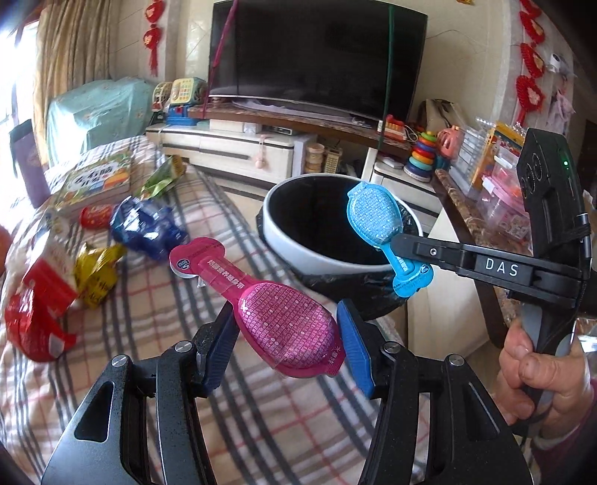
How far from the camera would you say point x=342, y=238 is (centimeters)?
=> 39.0 centimeters
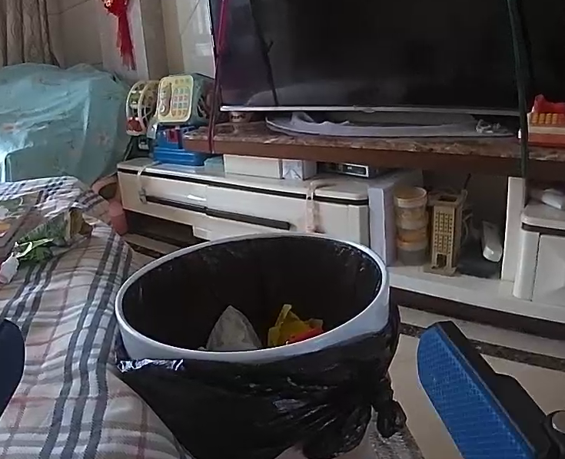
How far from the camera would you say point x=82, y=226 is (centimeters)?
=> 51.7 centimeters
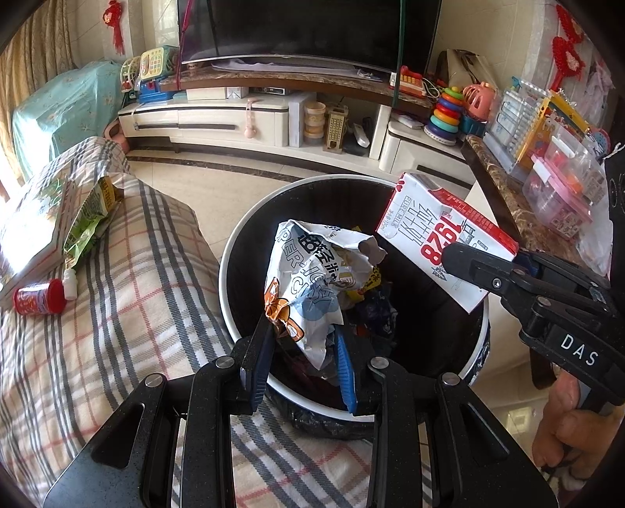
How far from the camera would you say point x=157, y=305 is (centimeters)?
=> 15.0 centimeters
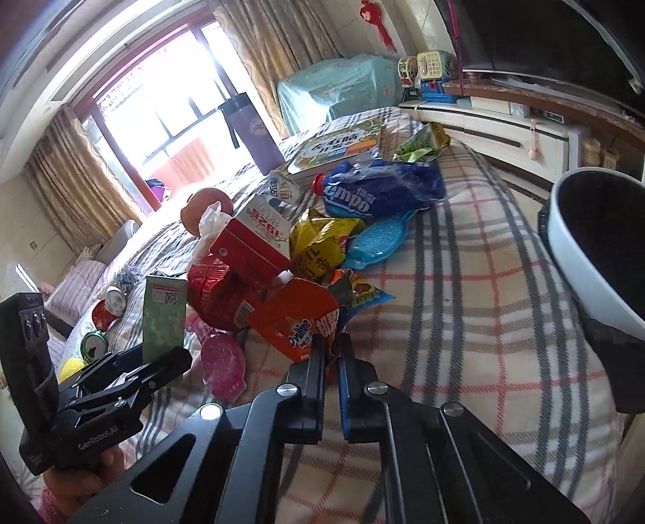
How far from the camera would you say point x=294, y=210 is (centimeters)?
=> 31.1 centimeters
